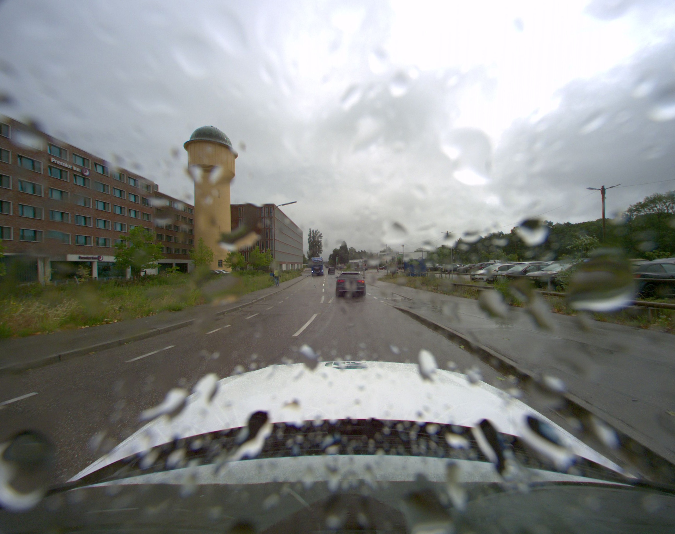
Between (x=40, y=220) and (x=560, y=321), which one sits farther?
(x=40, y=220)

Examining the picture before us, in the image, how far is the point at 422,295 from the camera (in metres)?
14.2

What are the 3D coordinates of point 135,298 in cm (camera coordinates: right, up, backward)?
(-808, -126, -986)

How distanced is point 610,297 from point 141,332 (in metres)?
11.9

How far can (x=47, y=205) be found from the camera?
3425cm

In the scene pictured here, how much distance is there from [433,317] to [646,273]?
8.90m

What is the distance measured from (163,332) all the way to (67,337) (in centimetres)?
269

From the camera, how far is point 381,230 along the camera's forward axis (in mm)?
30542

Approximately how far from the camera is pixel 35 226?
32.7 m

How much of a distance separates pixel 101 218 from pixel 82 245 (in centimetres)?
586

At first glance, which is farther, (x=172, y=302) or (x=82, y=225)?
(x=82, y=225)

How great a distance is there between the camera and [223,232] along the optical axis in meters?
64.3

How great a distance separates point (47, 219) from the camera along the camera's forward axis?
112 ft

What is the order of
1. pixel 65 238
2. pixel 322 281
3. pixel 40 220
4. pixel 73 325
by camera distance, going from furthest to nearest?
pixel 65 238 > pixel 40 220 > pixel 322 281 > pixel 73 325

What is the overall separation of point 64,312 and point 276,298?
8.44m

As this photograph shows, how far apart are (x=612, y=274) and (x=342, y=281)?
421 inches

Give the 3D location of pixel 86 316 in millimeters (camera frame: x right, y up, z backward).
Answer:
(-7222, -1426, -7136)

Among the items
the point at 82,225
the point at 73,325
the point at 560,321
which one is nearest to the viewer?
the point at 560,321

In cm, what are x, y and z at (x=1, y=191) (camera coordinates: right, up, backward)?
(-3978, 852, -2951)

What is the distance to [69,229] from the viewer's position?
36.9m

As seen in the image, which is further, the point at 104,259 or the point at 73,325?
the point at 104,259

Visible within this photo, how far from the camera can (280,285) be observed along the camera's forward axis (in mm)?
25779

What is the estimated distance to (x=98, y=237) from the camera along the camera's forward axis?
4147 centimetres
